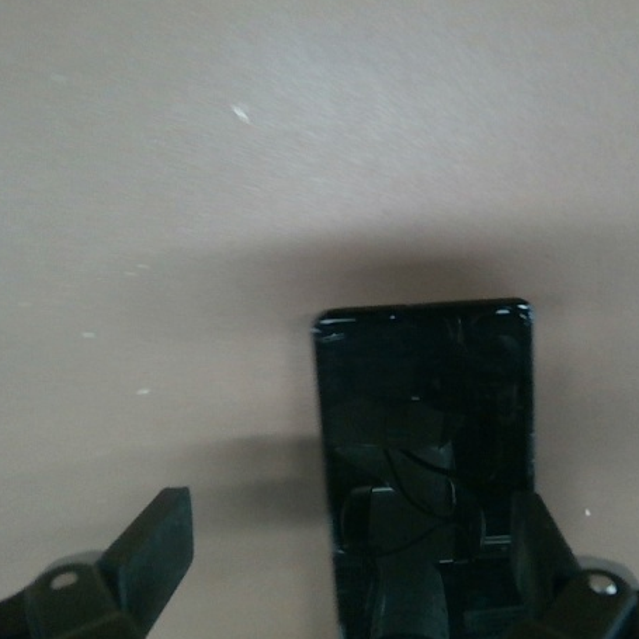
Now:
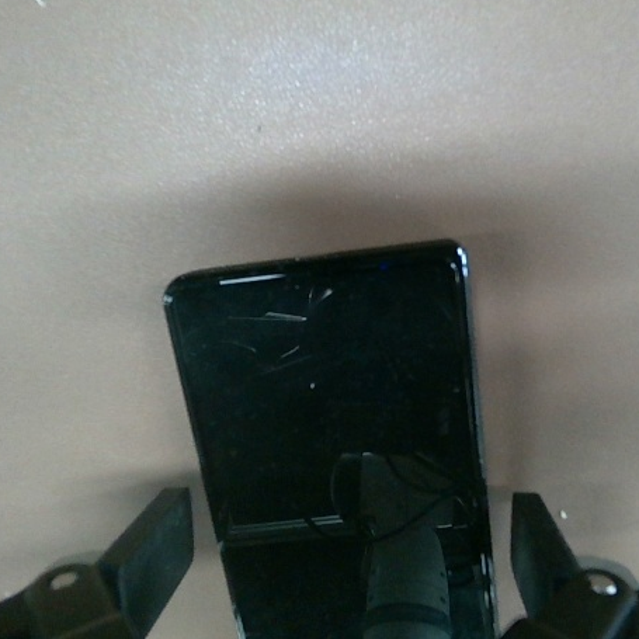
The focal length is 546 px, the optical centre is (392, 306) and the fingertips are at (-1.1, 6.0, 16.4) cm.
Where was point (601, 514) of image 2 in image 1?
[617, 513]
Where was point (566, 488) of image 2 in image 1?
[592, 487]
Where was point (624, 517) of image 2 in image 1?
[634, 517]
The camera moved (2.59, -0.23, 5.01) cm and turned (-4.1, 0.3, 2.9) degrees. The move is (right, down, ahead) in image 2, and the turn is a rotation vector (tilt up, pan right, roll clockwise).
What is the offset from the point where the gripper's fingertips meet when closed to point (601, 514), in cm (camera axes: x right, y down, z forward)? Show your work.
Match in image 1: (617, 513)
Lens distortion: small
With the camera's turn undone = (617, 513) rotated by (4.1, -0.3, -2.9) degrees = (617, 458)
Disparity in y = 458 - 514 = -56 px
Pixels from centre = 458 - 306 = 152 px
Depth = (focal length * move down - pixels from centre * move ahead) / disparity = (546 * (-0.23) - 152 * 5.01) / (-56) = (-125.58 - 761.52) / (-56) = -887.1 / (-56) = 15.8 cm
Right of the camera = (x - centre x) * depth / focal length = (601 - 392) * 15.8 / 546 = 6.0 cm
Down from the camera = (y - centre y) * depth / focal length = (514 - 306) * 15.8 / 546 = 6.0 cm
Offset = (right, down, depth) - fingertips = (6.0, 6.0, 15.8) - (-1.1, 6.0, 16.4) = (7.1, 0.0, -0.6) cm
Would the fingertips close on that exact spot? no
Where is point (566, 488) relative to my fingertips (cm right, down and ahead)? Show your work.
Match in image 1: (592, 487)
Lens distortion: small
With the camera's turn undone = (592, 487) rotated by (4.1, -0.3, -2.9) degrees = (593, 434)
Disparity in y = 434 - 488 = -54 px
Pixels from centre = 434 - 306 = 128 px
Depth = (focal length * move down - pixels from centre * move ahead) / disparity = (546 * (-0.23) - 128 * 5.01) / (-54) = (-125.58 - 641.28) / (-54) = -766.86 / (-54) = 14.2 cm
Right of the camera = (x - centre x) * depth / focal length = (566 - 392) * 14.2 / 546 = 4.5 cm
Down from the camera = (y - centre y) * depth / focal length = (488 - 306) * 14.2 / 546 = 4.7 cm
Offset = (right, down, depth) - fingertips = (4.5, 4.7, 14.2) - (-1.1, 6.0, 16.4) = (5.6, -1.3, -2.2) cm
Would the fingertips close on that exact spot? no
